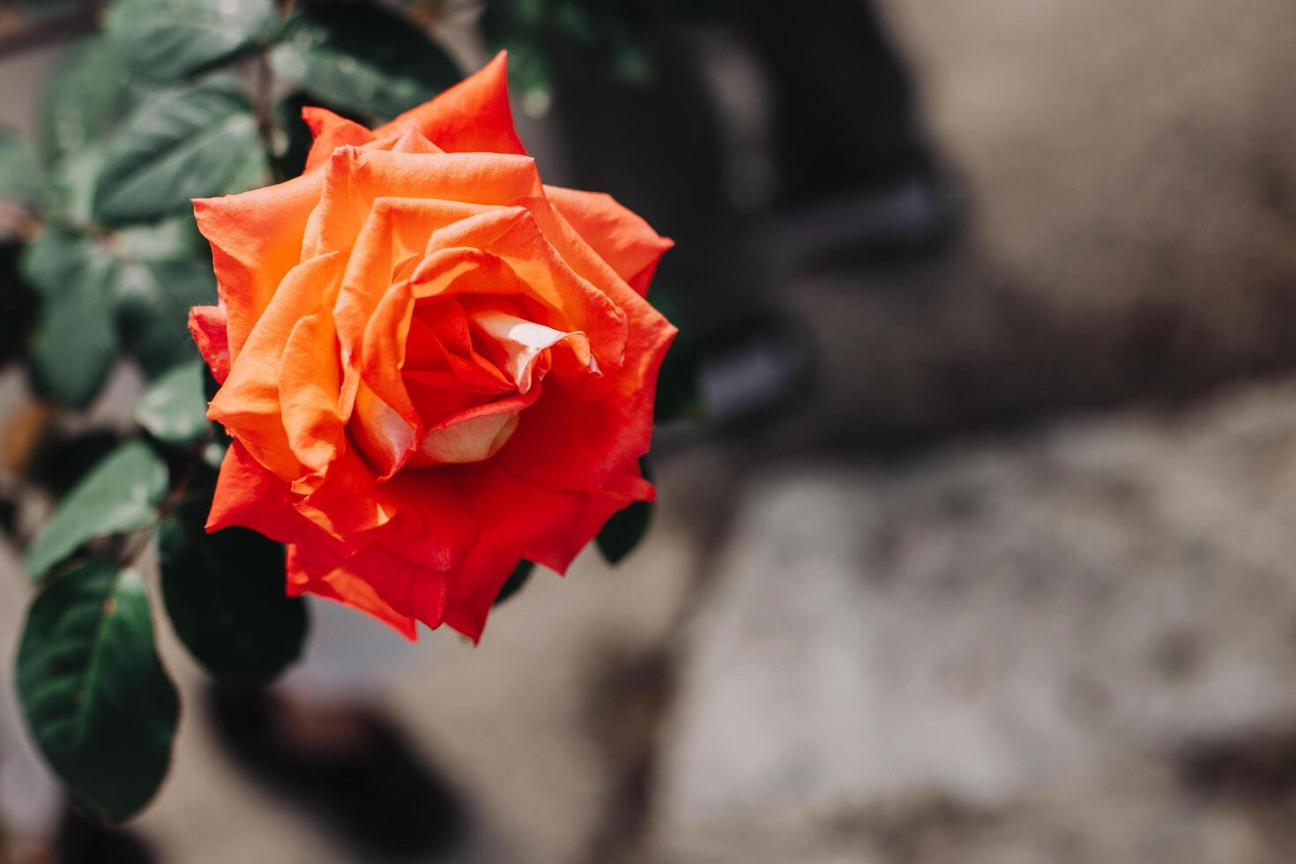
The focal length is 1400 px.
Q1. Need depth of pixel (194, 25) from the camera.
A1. 12.4 in.

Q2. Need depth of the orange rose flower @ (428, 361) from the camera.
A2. 9.4 in.

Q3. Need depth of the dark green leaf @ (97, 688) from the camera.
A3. 12.0 in.

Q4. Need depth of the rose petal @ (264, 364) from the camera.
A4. 9.3 in.

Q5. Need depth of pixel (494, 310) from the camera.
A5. 9.5 in.

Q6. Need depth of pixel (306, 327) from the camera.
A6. 9.2 in.

